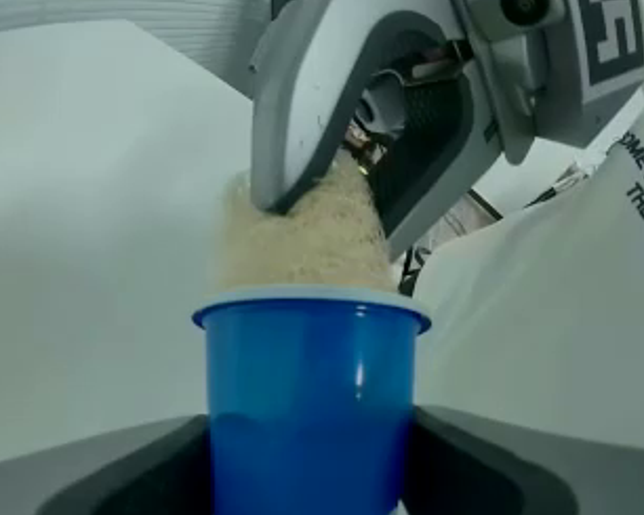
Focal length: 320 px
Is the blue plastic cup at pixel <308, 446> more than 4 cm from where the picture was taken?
Yes
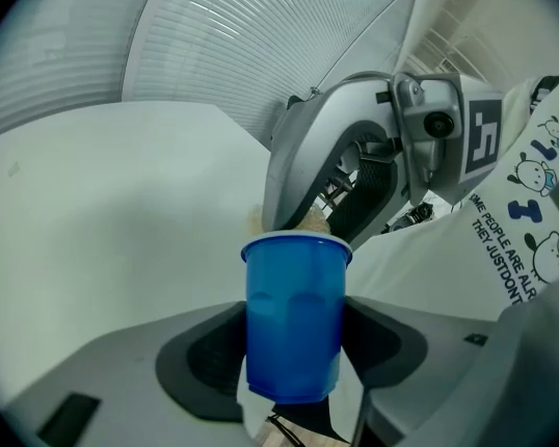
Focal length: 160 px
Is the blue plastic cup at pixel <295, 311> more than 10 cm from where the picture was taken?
No
